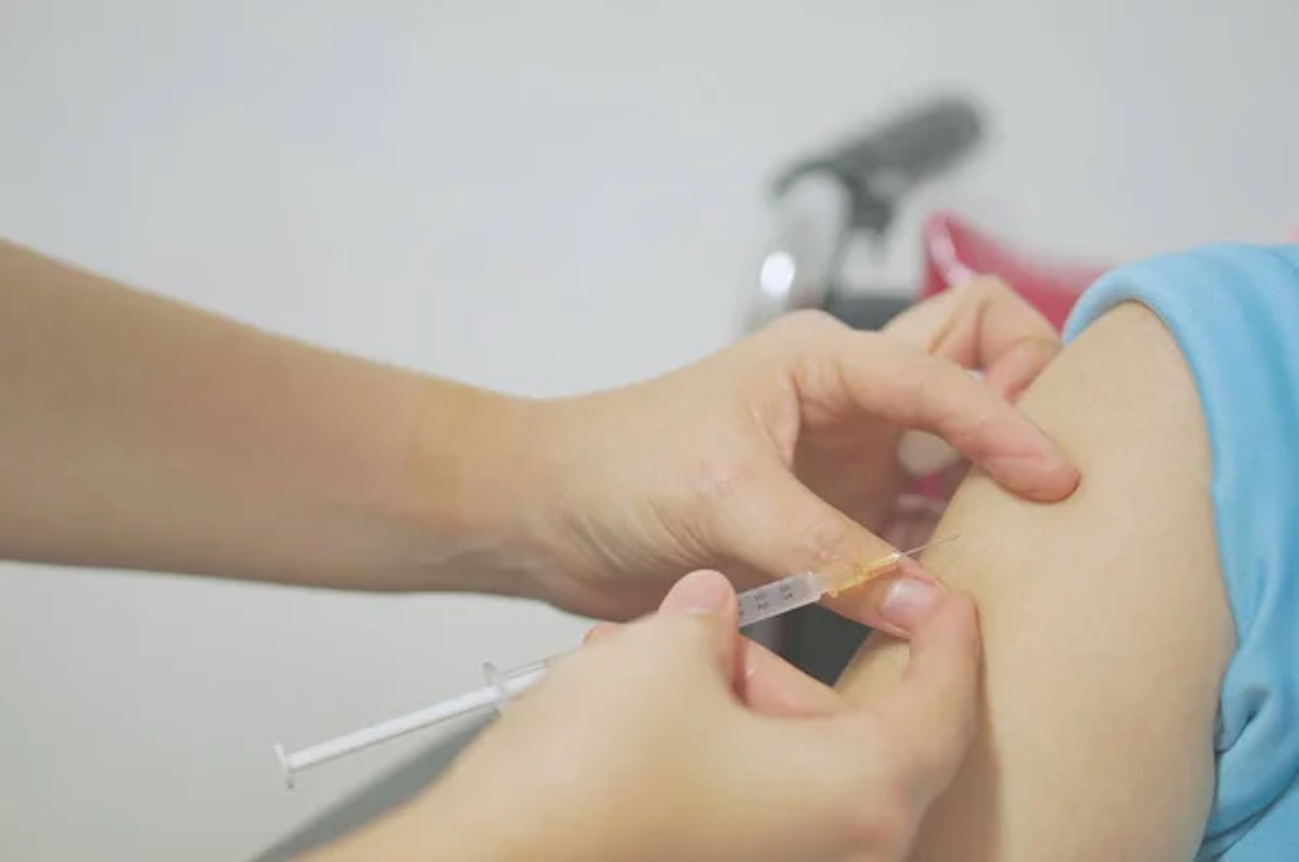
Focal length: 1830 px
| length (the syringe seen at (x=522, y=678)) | 15.5 cm |
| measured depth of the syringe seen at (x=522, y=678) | 39.4 cm |
